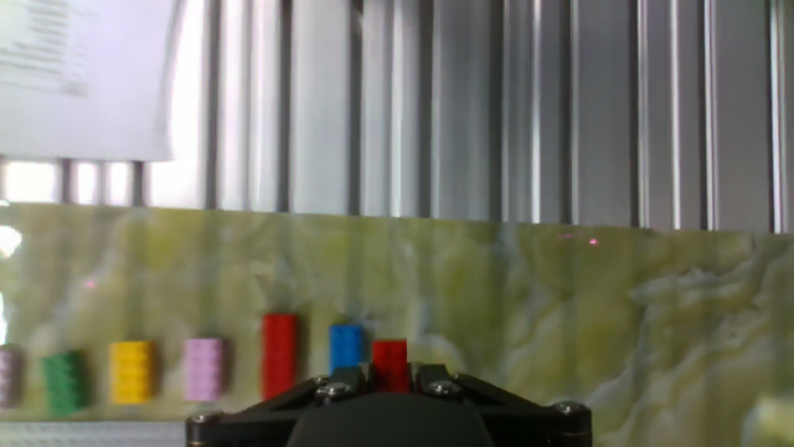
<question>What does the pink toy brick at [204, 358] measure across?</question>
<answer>1.7 cm</answer>
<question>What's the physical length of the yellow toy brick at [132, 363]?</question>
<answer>3.1 cm</answer>
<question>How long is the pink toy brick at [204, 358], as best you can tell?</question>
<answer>3.1 cm</answer>
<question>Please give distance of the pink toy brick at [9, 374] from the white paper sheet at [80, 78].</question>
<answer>16.1 cm</answer>
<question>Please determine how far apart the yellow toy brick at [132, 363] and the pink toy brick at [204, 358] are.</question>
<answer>3.6 cm</answer>
